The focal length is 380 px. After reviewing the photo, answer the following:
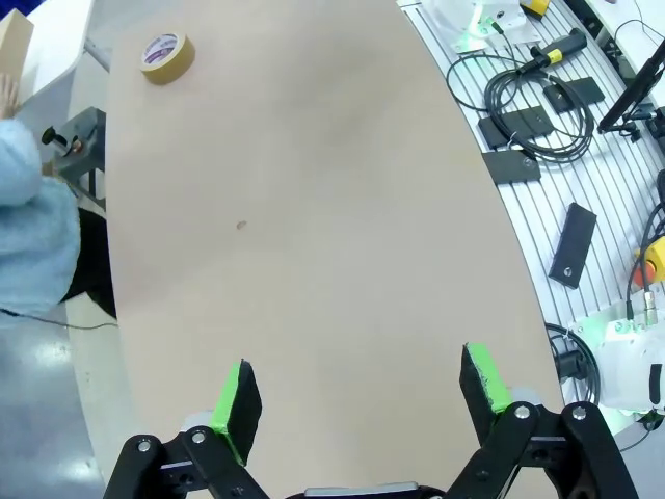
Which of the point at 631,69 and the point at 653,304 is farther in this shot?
the point at 631,69

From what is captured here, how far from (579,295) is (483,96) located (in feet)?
1.400

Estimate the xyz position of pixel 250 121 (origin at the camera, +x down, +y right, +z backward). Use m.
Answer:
(-0.210, -0.126, -0.559)

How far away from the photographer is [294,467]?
1.460ft

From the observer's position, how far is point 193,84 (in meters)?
0.597

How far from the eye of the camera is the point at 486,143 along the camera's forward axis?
0.647 meters

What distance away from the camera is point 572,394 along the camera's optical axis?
526 mm

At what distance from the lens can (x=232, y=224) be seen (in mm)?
524

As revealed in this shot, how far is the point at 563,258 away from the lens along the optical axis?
575 millimetres

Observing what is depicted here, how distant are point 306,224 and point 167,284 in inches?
8.86

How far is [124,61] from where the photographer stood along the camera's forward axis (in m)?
0.647

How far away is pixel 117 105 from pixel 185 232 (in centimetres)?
34.1

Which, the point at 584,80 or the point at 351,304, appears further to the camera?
the point at 584,80

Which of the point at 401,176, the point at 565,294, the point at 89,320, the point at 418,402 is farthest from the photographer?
the point at 89,320

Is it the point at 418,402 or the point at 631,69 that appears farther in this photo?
the point at 631,69

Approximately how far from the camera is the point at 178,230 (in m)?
0.537

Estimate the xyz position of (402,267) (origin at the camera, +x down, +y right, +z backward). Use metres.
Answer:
(0.017, 0.093, -0.479)

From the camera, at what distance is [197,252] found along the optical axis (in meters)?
0.523

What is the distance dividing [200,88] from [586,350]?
0.803 m

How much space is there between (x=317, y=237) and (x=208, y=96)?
0.326 meters

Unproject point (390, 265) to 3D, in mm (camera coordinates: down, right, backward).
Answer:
(14, 77, -482)

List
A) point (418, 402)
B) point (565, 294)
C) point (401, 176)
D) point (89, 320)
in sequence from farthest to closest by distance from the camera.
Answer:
point (89, 320) → point (565, 294) → point (401, 176) → point (418, 402)

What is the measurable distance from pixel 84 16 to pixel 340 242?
104.8 cm
